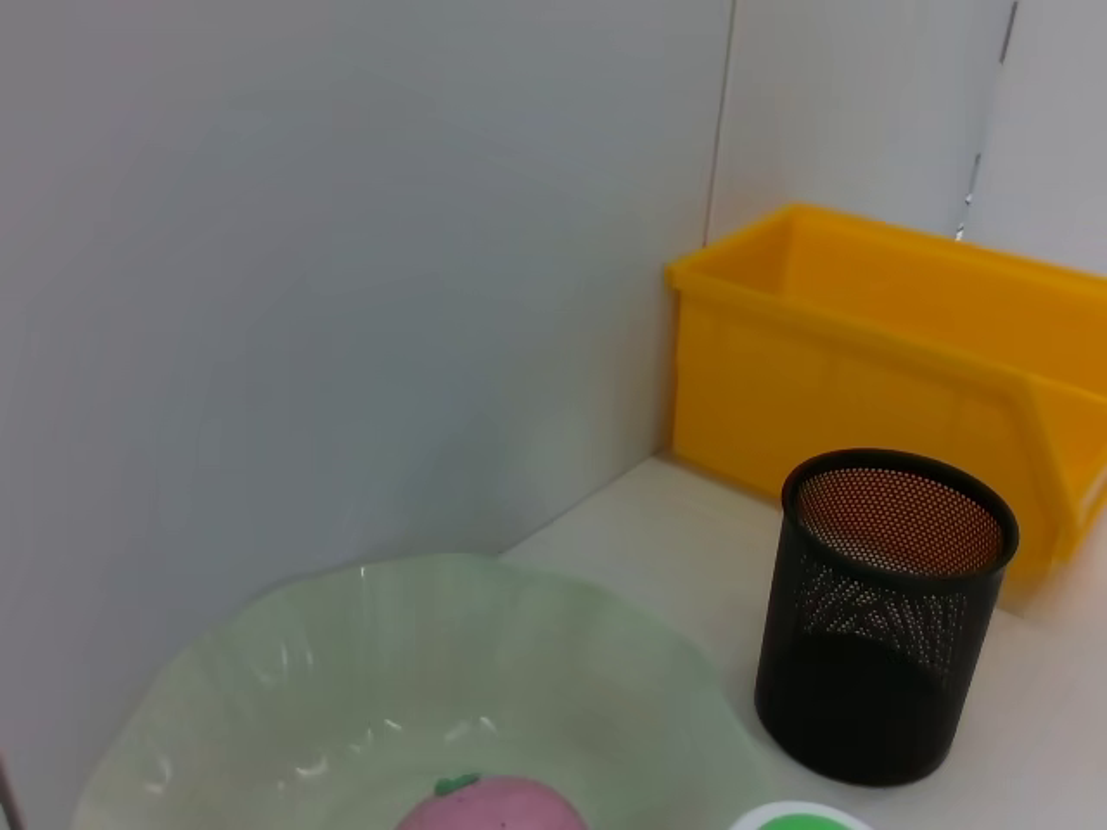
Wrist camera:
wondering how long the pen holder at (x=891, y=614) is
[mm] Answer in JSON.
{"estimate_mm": 130}

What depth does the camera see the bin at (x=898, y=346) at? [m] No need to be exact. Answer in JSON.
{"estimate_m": 0.48}

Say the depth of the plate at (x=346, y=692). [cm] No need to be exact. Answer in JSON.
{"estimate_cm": 41}

